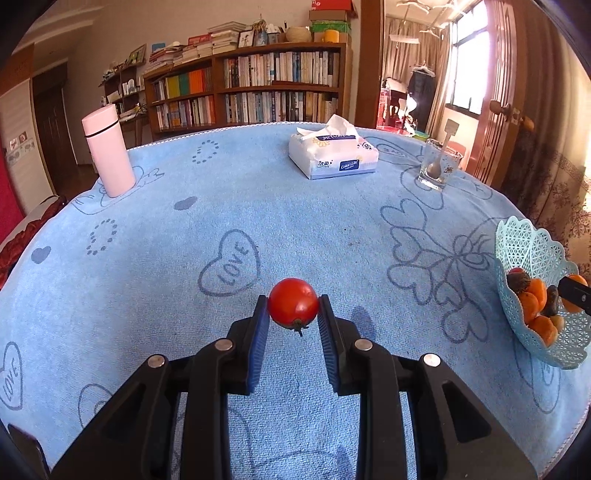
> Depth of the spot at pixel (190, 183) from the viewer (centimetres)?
31.5
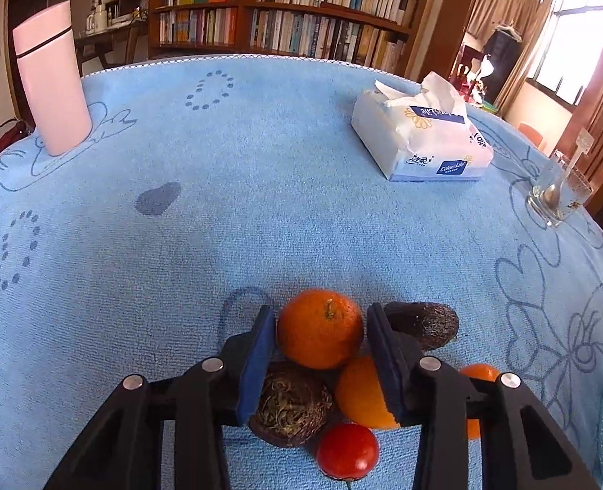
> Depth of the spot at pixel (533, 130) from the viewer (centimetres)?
181.7
